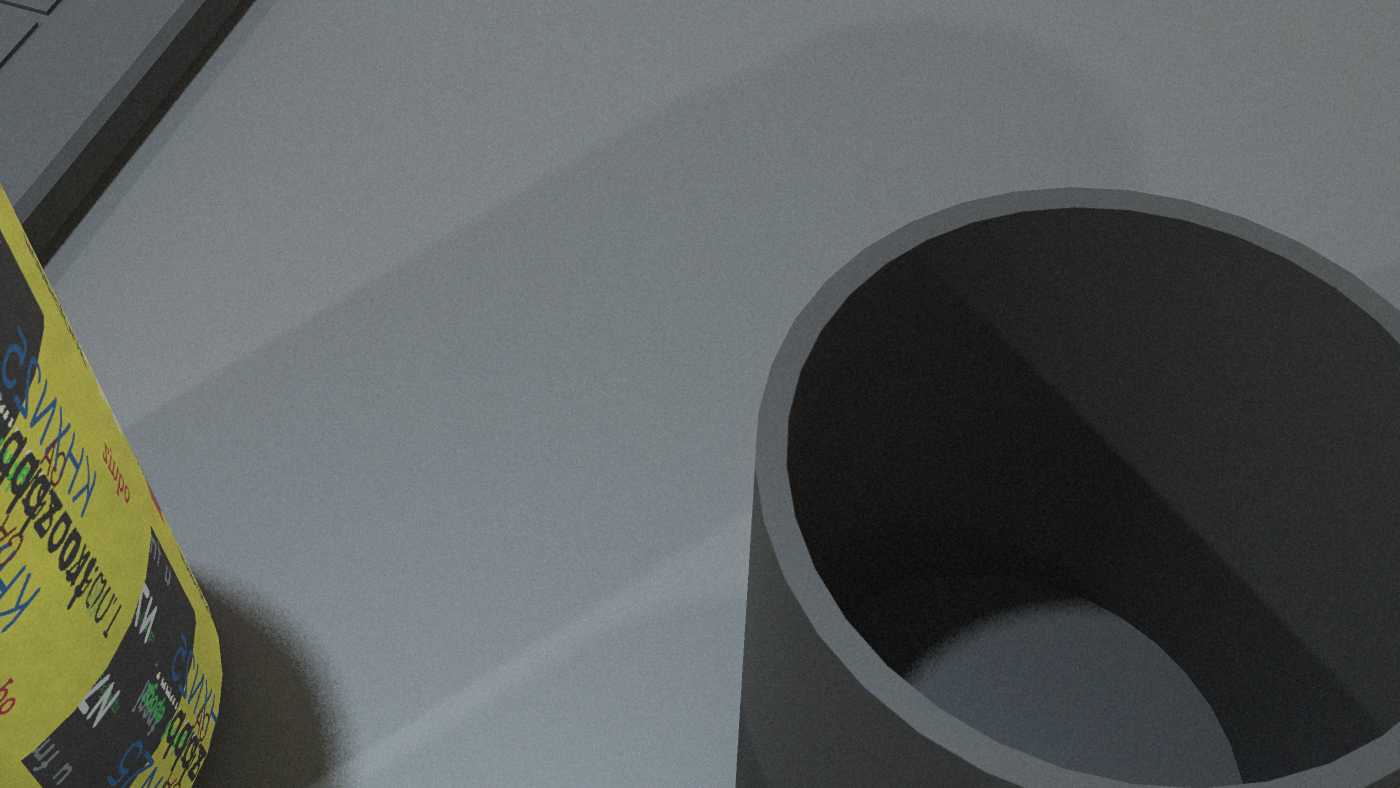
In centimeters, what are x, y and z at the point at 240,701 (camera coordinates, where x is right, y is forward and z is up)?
(-6.6, 23.1, -4.4)

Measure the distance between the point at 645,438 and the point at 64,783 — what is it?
0.104 metres

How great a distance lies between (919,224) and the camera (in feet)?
0.570

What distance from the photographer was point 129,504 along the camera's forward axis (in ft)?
0.619

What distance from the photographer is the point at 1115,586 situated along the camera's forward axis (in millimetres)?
231

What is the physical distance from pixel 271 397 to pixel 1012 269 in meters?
0.133

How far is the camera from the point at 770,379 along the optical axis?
6.34 inches

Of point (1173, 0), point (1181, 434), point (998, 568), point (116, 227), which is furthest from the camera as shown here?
point (1173, 0)

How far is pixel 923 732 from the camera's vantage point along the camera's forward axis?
0.455ft

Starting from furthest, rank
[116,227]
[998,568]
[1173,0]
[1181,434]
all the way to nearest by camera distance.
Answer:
[1173,0]
[116,227]
[998,568]
[1181,434]

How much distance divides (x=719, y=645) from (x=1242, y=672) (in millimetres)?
73

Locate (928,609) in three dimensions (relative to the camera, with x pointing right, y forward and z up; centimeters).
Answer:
(3.3, 23.6, -3.2)

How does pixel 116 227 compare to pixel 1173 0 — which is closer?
pixel 116 227

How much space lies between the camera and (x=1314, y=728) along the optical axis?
7.66 inches

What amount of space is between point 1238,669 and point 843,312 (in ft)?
0.286

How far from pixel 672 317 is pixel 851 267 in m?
0.106

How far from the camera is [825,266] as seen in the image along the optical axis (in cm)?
28.1

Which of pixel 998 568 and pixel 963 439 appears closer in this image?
pixel 963 439

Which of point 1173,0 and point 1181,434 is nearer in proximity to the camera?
point 1181,434

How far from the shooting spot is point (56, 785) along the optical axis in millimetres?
187

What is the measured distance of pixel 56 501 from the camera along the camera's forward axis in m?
0.168

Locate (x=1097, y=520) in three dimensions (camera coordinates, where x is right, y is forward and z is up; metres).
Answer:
(0.055, 0.222, -0.017)

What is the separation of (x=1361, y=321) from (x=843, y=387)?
0.055 meters
